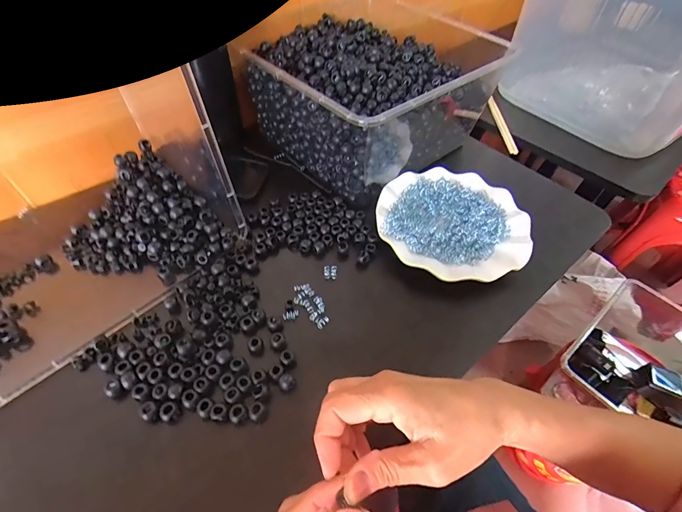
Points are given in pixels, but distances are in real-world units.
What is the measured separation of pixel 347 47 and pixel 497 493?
0.604 metres

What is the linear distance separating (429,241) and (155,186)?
33.4 cm

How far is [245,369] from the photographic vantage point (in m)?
0.339

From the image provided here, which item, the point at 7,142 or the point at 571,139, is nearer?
the point at 7,142

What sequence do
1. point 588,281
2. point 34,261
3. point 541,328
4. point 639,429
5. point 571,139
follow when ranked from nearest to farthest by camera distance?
point 639,429 → point 34,261 → point 571,139 → point 588,281 → point 541,328

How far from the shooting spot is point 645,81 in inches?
21.68

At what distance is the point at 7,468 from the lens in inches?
11.75

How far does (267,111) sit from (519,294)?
417mm

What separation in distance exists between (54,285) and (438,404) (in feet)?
1.433

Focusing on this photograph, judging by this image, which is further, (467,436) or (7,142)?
(7,142)

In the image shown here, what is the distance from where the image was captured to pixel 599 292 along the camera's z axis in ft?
3.061

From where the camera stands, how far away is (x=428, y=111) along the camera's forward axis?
0.435 meters

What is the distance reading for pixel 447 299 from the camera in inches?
16.64

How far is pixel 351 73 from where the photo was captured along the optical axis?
0.430 metres

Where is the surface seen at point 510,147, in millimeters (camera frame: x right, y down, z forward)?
(278, -178, 579)

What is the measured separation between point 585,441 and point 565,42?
0.974m

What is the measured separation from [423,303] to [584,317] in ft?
2.657

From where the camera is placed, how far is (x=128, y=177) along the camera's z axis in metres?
0.411

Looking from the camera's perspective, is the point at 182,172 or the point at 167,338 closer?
the point at 167,338

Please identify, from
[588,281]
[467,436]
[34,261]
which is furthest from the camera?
[588,281]

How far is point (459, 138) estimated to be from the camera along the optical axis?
558 mm

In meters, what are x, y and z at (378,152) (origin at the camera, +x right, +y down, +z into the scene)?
(0.044, -0.123, 0.418)

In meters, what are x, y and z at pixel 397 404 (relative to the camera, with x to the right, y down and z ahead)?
(0.036, 0.094, 0.223)
